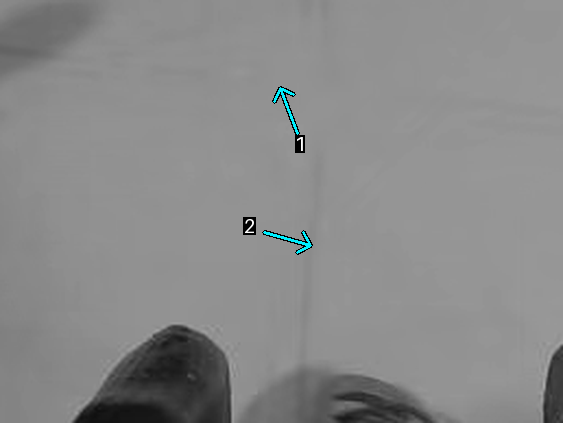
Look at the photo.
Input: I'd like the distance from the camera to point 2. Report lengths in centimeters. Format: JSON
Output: {"estimate_cm": 14.4}
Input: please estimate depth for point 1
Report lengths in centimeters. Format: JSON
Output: {"estimate_cm": 17.3}
